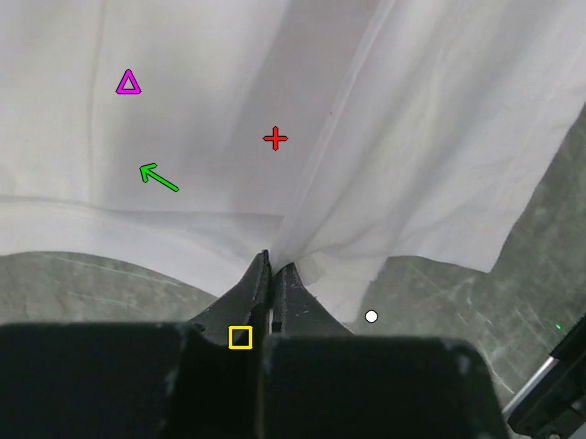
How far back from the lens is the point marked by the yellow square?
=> Depth: 6.7 cm.
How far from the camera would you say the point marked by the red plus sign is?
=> Close to 19.2 cm.
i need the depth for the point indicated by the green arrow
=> I'd estimate 18.9 cm.
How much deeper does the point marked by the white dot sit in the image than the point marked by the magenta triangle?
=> The point marked by the white dot sits 8.3 cm further back.
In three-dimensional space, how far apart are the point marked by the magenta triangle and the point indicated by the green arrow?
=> Around 4.3 cm, point to point.
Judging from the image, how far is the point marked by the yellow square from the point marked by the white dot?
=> approx 20.4 cm
